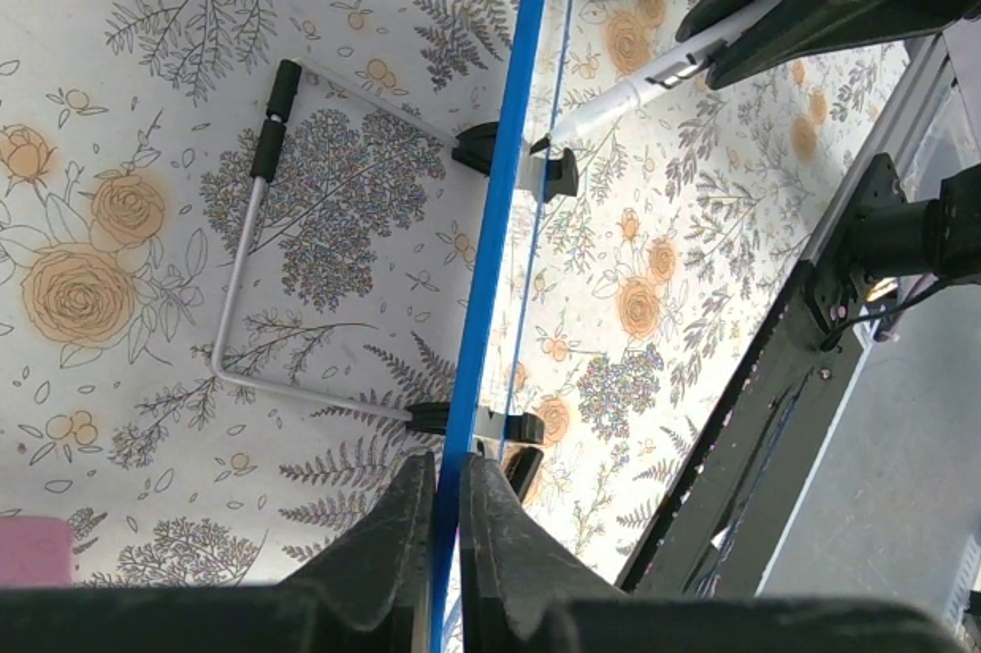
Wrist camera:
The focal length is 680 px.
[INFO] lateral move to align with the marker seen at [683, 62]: right by 6.6 cm
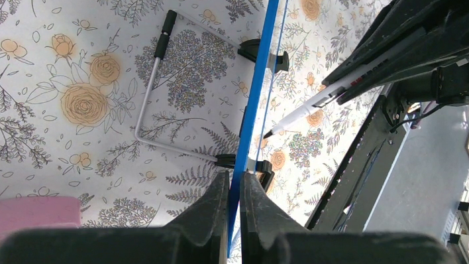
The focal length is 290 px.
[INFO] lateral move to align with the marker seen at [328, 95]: right by 6.0 cm
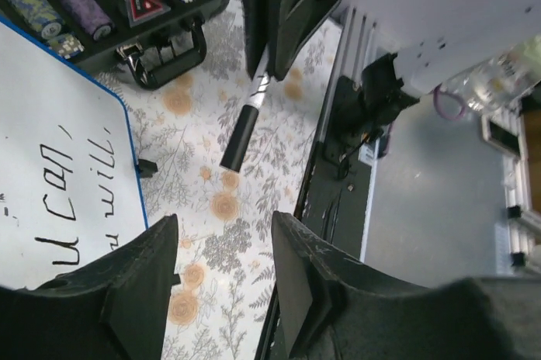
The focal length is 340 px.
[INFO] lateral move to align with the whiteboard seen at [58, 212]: left by 14.0 cm
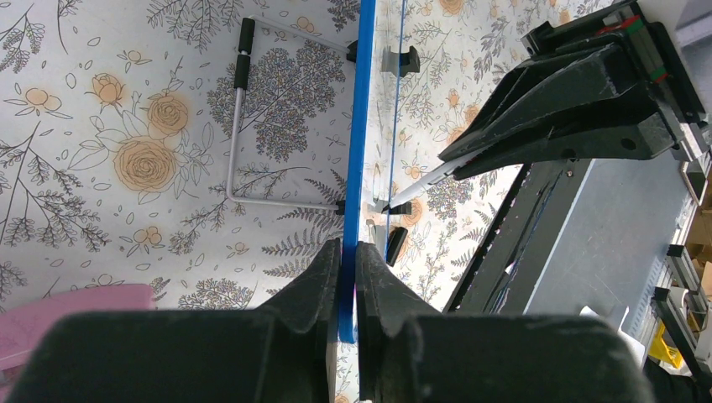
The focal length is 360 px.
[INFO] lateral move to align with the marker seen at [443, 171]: right by 6.2 cm
